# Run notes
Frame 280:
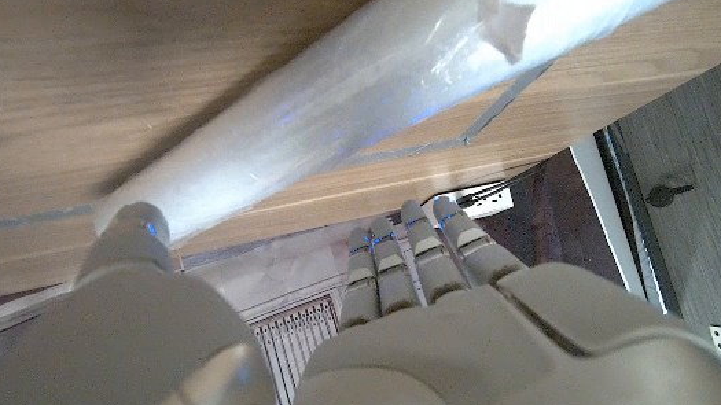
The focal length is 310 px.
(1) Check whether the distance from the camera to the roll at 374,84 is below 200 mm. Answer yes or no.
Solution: yes
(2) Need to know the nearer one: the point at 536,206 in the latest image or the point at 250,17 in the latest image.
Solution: the point at 250,17 in the latest image
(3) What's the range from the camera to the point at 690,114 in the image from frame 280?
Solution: 1335 mm
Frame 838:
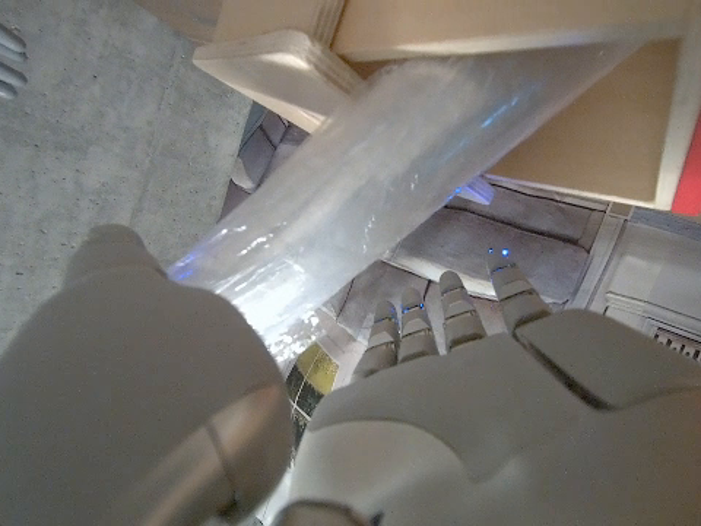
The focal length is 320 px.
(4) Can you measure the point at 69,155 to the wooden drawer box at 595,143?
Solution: 901 mm
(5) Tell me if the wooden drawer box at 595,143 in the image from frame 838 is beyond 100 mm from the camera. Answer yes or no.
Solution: yes
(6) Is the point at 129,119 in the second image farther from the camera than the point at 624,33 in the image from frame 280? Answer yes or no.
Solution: yes
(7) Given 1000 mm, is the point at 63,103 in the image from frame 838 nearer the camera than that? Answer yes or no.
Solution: yes
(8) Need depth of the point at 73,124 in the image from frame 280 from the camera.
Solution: 144 mm
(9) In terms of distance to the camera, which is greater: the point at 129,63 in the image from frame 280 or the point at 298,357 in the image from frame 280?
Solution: the point at 298,357 in the image from frame 280
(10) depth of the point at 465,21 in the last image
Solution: 86 mm
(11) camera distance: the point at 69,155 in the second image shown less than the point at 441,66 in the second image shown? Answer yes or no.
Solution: no
